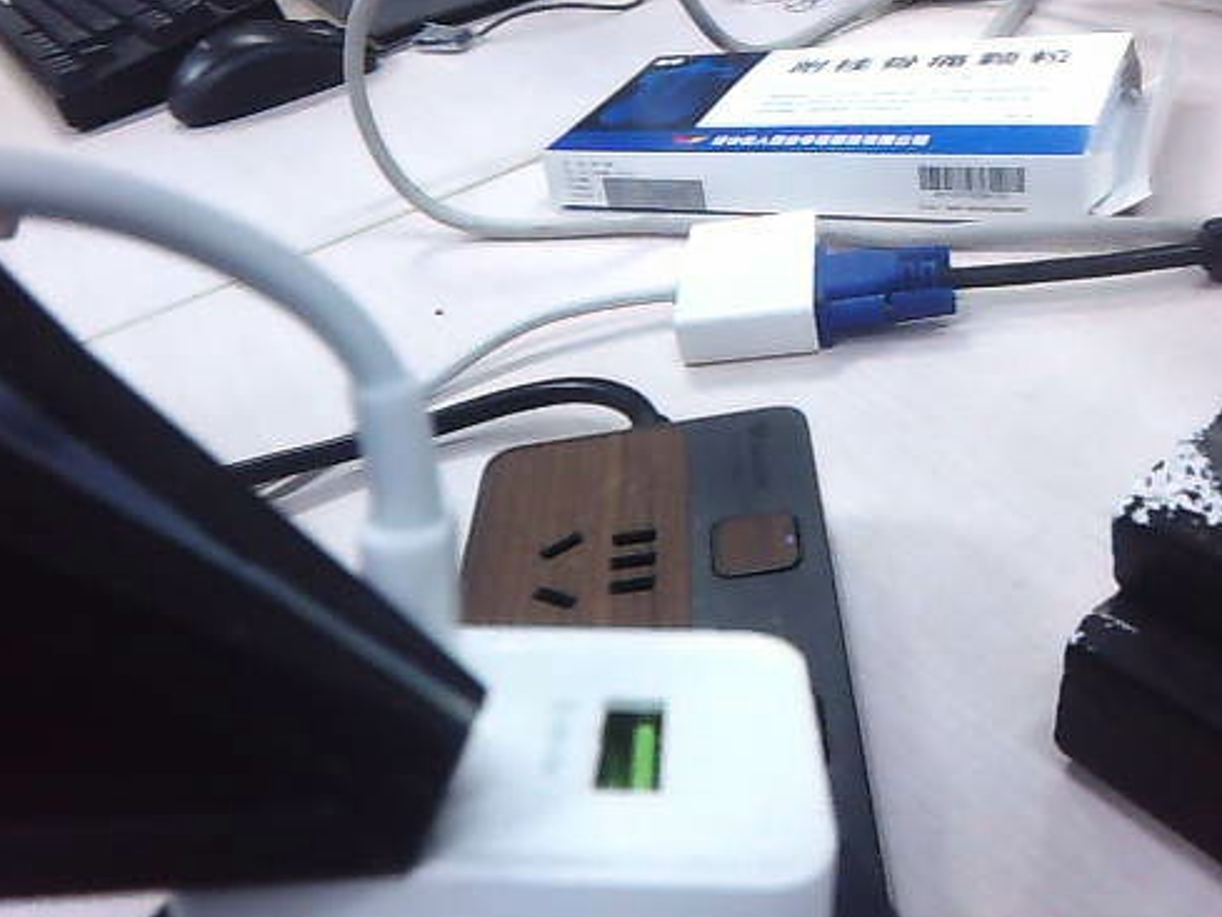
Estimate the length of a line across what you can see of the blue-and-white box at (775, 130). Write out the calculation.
Actual size: about 19.9 cm
Edge pixels: (565, 134), (1145, 123)
Size in the image = sqrt((1145 - 565)^2 + (134 - 123)^2) = 580 px
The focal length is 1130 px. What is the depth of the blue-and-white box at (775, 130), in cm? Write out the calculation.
Depth = focal length * actual size / size in the image = 1130 * 19.9 / 580 = 38.8 cm
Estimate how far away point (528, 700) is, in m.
0.09
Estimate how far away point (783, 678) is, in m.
0.09
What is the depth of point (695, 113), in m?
0.42
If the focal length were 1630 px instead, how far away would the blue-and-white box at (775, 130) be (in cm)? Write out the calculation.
Depth = focal length * actual size / size in the image = 1630 * 19.9 / 580 = 55.9 cm
